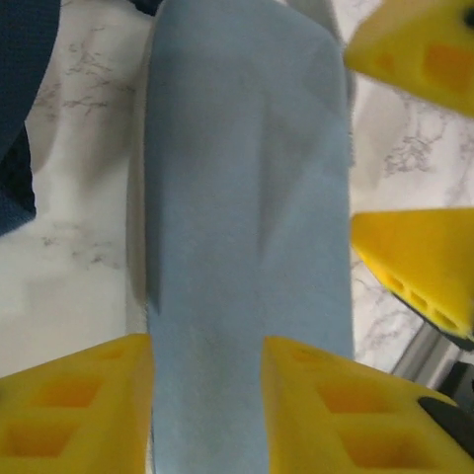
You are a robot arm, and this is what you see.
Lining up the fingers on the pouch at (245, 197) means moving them 1.0 cm right and 2.7 cm up.
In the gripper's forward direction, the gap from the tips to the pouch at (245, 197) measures 3.4 cm.
